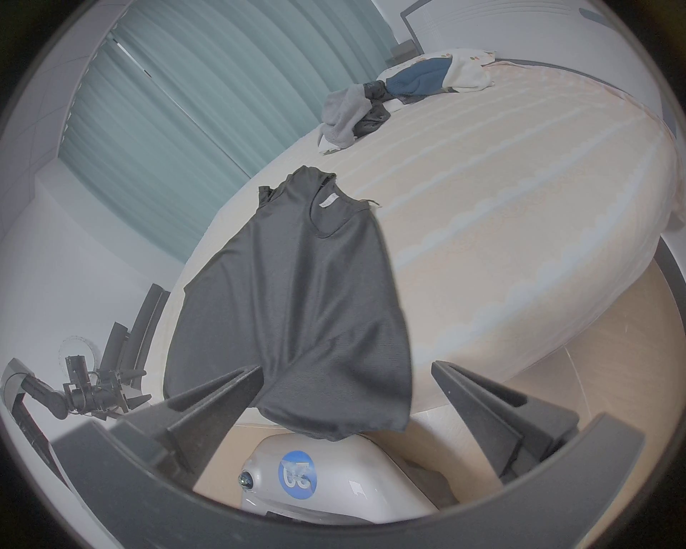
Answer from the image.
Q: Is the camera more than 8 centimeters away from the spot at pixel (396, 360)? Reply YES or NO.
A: YES.
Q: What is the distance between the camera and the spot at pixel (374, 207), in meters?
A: 0.217 meters.
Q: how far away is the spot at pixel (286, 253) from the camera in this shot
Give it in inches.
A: 10.5 inches.
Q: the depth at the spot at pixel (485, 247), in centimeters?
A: 11.9 centimeters.
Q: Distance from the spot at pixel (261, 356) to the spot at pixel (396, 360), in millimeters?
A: 147 millimeters.
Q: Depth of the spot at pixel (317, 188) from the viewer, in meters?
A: 0.328 meters.
